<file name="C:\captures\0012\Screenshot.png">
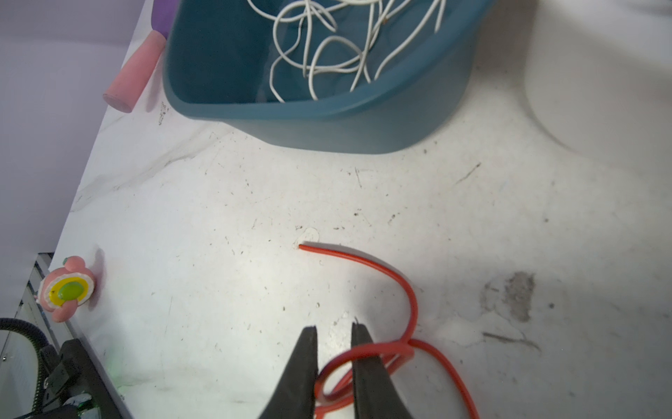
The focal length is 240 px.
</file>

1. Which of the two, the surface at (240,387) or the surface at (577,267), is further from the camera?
the surface at (240,387)
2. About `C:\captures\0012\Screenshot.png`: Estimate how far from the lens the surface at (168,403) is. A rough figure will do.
17 centimetres
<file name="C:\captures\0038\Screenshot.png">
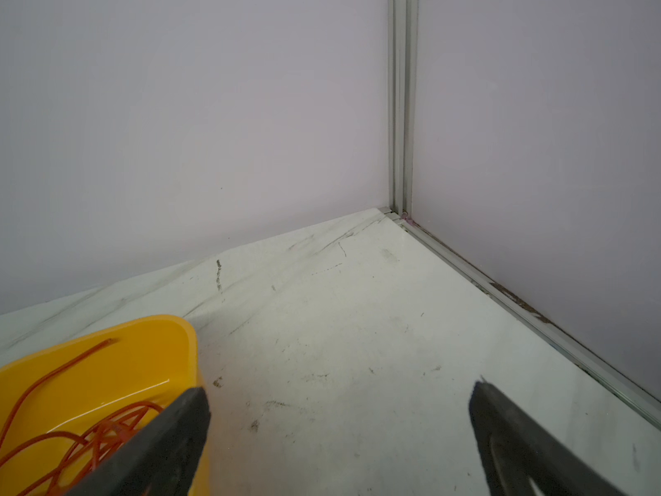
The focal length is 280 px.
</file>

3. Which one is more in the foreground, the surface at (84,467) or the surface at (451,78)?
the surface at (84,467)
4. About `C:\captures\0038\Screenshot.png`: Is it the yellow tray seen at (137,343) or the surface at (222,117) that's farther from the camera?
the surface at (222,117)
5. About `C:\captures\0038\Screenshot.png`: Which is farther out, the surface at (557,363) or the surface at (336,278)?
the surface at (336,278)
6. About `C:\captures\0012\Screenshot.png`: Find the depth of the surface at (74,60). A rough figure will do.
35 centimetres
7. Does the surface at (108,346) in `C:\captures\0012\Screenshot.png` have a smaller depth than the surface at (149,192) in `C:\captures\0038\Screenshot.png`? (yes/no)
yes
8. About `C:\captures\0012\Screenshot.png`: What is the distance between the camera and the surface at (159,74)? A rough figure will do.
28 centimetres
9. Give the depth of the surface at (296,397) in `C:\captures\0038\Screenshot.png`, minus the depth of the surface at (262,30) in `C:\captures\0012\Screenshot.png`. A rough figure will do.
6 centimetres
